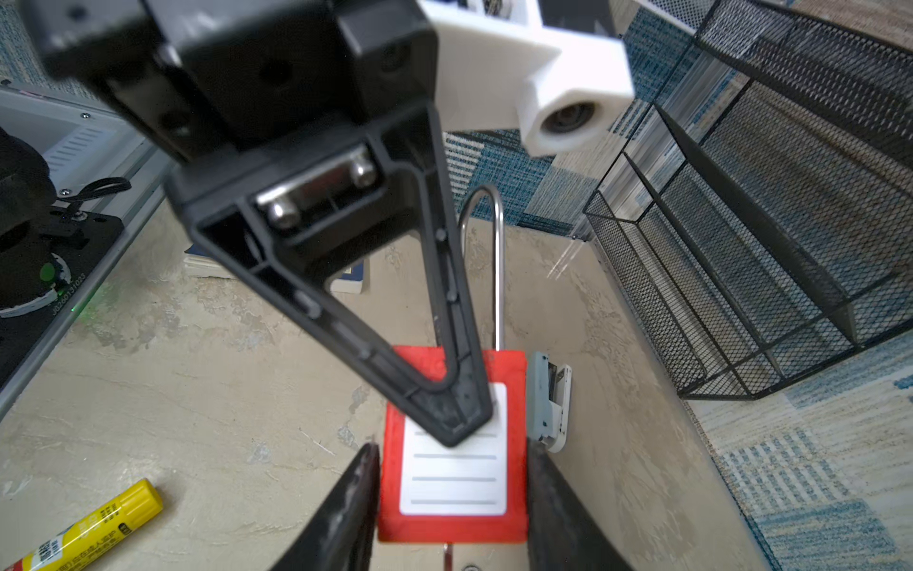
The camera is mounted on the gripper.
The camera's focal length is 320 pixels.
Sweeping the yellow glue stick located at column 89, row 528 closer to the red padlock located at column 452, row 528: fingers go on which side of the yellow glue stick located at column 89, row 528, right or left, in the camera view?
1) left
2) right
1) left
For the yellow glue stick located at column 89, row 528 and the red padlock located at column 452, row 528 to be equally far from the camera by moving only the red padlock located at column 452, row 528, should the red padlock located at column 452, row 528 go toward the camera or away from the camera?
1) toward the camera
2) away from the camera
2) away from the camera
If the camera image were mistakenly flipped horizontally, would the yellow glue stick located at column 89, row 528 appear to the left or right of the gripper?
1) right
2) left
1) right
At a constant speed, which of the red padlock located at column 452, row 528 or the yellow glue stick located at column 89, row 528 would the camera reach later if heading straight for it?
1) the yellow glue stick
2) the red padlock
1) the yellow glue stick
